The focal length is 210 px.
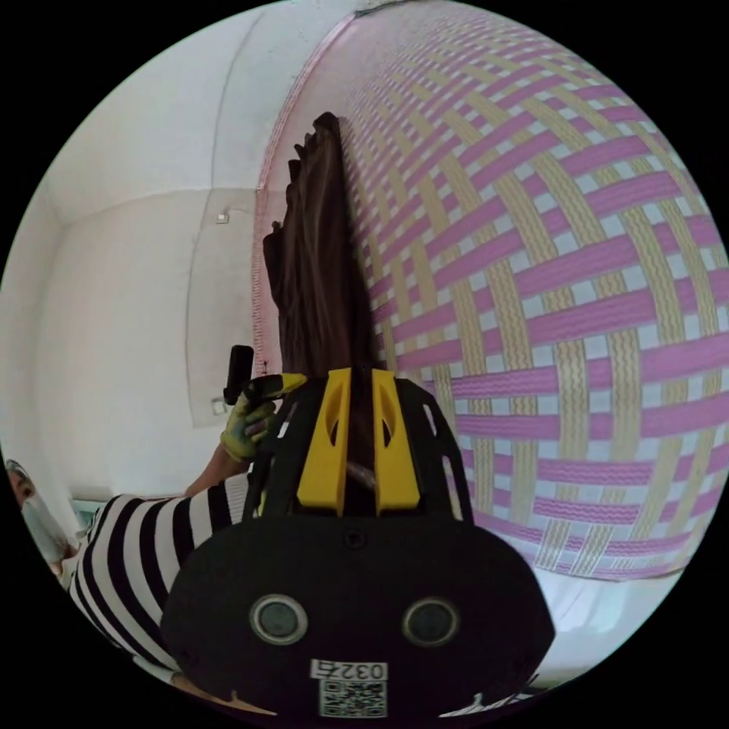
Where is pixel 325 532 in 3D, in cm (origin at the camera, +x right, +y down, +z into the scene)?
(-1.0, 4.1, 4.5)

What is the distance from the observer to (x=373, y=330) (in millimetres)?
239

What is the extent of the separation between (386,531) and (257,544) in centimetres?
3.3

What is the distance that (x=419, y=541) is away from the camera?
0.043 meters

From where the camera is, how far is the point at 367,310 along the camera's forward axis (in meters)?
0.243

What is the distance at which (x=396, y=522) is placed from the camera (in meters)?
0.048

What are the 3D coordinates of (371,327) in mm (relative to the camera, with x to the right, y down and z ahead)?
(7, -50, 242)

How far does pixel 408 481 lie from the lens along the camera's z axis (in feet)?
0.211

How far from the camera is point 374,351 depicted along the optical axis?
0.243 m

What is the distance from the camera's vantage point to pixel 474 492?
14.5cm

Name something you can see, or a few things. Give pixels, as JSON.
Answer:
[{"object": "woven mat", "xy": [569, 304]}]

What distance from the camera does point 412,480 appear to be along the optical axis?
6.5cm
